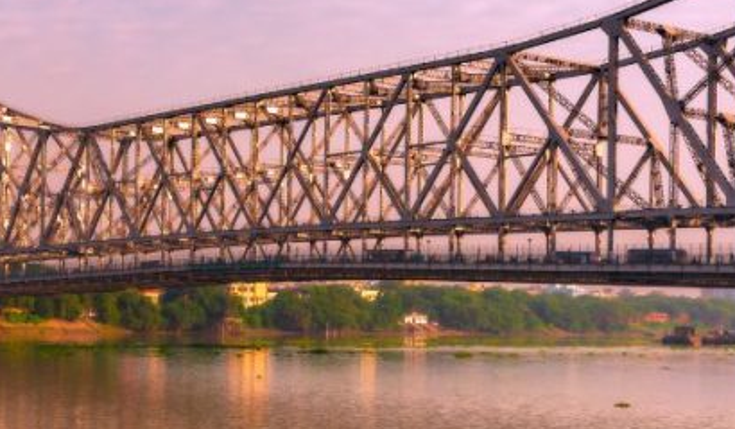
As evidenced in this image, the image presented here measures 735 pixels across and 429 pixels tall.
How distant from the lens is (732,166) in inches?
2643

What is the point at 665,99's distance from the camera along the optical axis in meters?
70.3

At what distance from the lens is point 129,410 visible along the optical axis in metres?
66.3

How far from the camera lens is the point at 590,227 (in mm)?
73706

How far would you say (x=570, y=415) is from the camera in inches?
2752

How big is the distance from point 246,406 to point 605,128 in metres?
24.3

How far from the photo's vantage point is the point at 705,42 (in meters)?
69.9

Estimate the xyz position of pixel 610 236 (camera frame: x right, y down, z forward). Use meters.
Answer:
(12.29, 1.06, 73.78)

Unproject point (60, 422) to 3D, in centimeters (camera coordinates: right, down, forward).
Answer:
(-1265, 854, 5900)

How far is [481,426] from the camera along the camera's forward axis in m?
62.6

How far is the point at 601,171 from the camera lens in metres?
79.1

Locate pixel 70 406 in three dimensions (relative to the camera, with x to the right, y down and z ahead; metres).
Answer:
(-13.96, 9.00, 67.45)

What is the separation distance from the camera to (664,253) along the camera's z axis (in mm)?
66544
